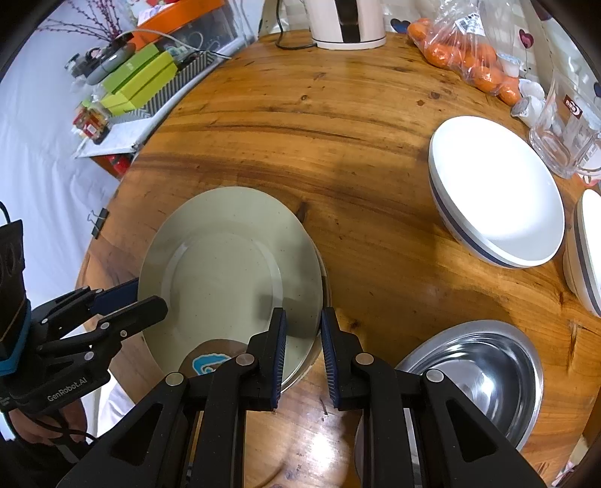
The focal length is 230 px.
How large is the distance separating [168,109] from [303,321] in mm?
517

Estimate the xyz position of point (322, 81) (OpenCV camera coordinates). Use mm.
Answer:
(29, -233, 245)

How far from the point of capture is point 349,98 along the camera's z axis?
22.1 centimetres

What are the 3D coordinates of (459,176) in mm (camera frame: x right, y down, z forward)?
(107, -52, 122)

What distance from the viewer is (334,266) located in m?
0.164

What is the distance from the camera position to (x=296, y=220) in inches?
5.32

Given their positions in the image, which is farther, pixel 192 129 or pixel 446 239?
pixel 192 129

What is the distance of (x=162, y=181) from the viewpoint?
0.250 m

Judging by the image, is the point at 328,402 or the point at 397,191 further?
the point at 397,191

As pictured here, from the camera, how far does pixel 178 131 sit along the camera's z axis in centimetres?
28.6

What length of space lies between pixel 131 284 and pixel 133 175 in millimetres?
239

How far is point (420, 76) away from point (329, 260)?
297 millimetres

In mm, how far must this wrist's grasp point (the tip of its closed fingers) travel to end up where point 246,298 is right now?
39

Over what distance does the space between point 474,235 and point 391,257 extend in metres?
0.070

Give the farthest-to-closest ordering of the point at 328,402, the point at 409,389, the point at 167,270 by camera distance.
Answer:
1. the point at 167,270
2. the point at 328,402
3. the point at 409,389

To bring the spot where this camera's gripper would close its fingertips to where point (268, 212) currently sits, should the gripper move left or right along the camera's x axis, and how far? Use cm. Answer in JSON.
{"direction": "left", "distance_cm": 2.1}

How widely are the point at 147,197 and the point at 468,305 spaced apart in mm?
360

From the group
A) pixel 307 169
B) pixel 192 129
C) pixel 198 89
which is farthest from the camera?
pixel 198 89

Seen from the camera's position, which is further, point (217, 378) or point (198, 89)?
point (198, 89)

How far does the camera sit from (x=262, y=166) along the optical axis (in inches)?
8.33

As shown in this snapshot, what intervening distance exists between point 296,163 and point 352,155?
52 millimetres

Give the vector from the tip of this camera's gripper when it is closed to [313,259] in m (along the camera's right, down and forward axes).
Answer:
(0.006, -0.034, 0.001)

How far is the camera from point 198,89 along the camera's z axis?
33.1 cm

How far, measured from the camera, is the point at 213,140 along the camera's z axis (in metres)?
0.249

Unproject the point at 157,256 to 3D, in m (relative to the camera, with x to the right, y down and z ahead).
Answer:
(-0.114, 0.001, 0.160)

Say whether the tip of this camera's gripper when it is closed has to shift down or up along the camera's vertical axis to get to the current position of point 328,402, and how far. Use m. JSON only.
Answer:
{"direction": "down", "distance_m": 0.064}

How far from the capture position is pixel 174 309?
15.6cm
